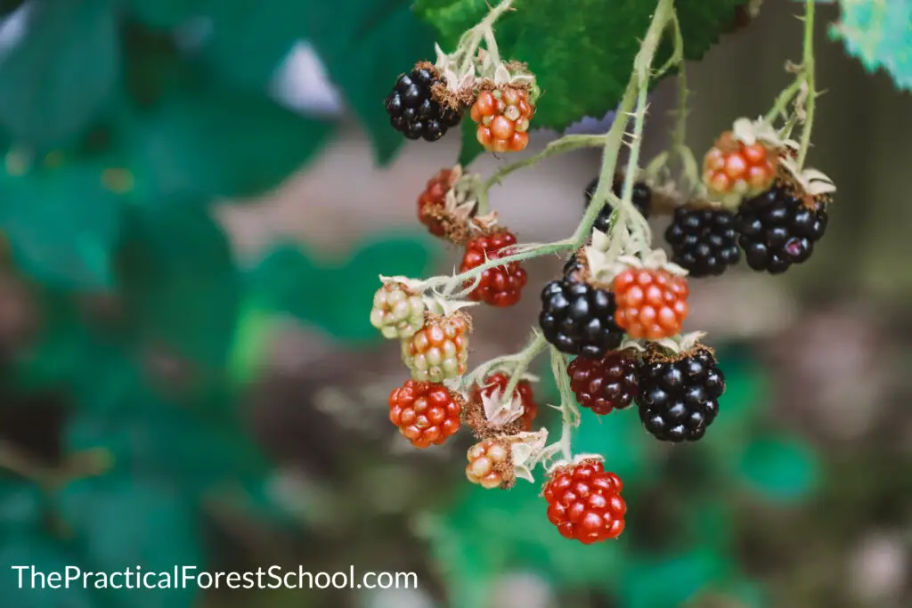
The camera sees the dark red berry seen at x=496, y=276 at a depth of 9.9 inches.
Relative to the camera, the bramble stem seen at x=547, y=152 sits at a depth of 9.7 inches.
The z-distance from the camera to the orange-red berry seen at x=585, y=502 is 9.2 inches.
The camera sees the black ripe blackberry seen at x=679, y=394 at a depth of 8.9 inches.
Seen from the camera, point x=443, y=221 lies at a depth of 10.6 inches.
